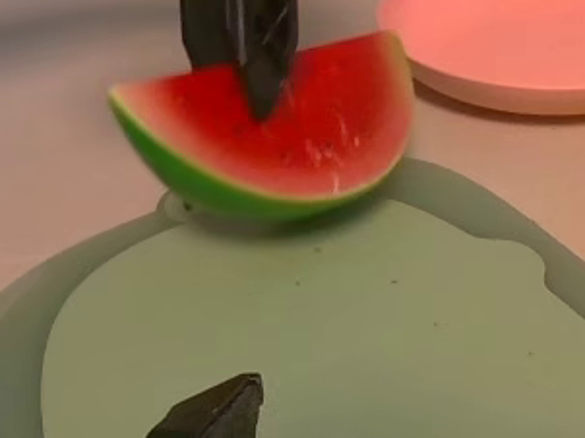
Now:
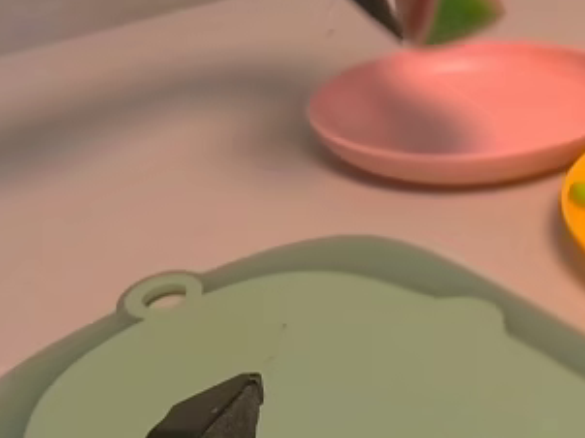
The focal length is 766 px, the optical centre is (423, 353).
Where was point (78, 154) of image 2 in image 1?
[140, 36]
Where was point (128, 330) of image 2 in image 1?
[166, 233]
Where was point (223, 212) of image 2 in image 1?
hidden
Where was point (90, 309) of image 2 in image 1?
[131, 206]
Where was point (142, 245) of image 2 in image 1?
hidden
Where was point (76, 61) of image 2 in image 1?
out of view
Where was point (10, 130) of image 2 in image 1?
[76, 3]
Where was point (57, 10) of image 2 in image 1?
out of view
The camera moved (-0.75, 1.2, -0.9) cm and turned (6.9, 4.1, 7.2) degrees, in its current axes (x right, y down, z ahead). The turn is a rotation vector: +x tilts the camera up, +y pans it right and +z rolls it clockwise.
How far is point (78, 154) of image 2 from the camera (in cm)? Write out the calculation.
In image 1: (140, 36)
Lens distortion: small
Without the rotation = (140, 36) rotated by (-6.9, -4.1, -7.2) degrees = (57, 172)
Parallax in x = 57 − 78 = -21 px
Pixels from centre = 57 − 423 = -366 px
Depth = (focal length × move right − pixels from centre × move ahead) / parallax = (766 × (-0.75) − (-366) × (-0.9)) / (-21) = (-574.5 − 329.4) / (-21) = -903.9 / (-21) = 43.0 cm
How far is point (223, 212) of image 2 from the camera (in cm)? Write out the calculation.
In image 1: hidden, so can't triangulate
Estimated depth ≈ 36.1 cm
